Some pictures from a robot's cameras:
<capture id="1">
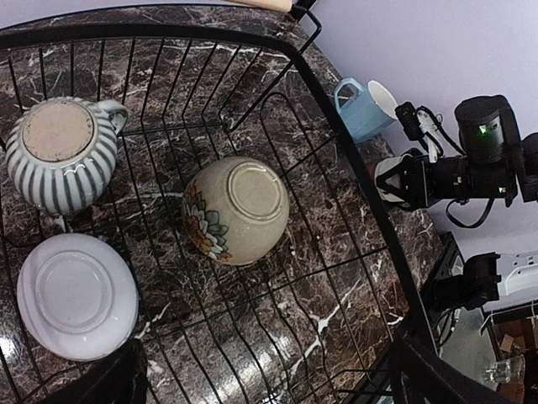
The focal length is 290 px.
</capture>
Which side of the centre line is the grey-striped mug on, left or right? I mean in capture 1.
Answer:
left
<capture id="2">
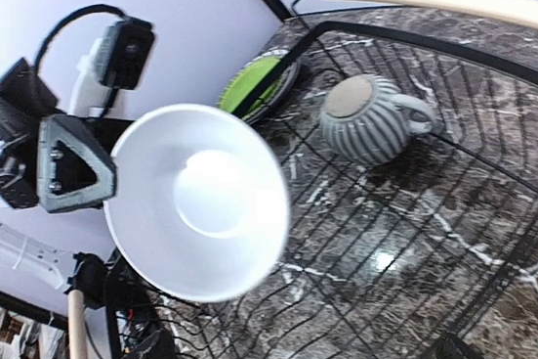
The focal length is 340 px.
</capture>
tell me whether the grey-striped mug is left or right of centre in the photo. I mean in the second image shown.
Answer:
right
